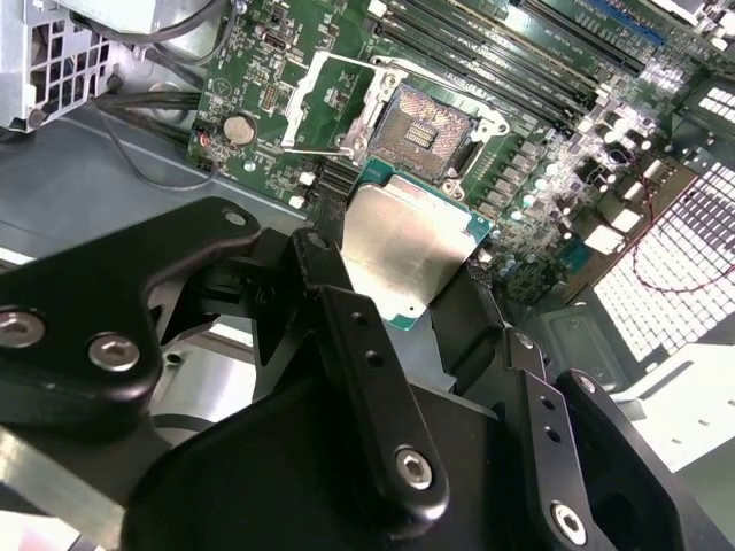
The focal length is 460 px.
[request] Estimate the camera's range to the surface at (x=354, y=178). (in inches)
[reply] Around 12.9 inches.
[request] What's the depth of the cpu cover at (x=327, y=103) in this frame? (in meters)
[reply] 0.301 meters, roughly.
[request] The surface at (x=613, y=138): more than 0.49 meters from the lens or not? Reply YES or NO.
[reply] NO.
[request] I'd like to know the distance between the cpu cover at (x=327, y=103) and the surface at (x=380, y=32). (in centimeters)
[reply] Best guess: 5.6 centimeters.
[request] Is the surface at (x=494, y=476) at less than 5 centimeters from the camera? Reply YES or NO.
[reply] NO.
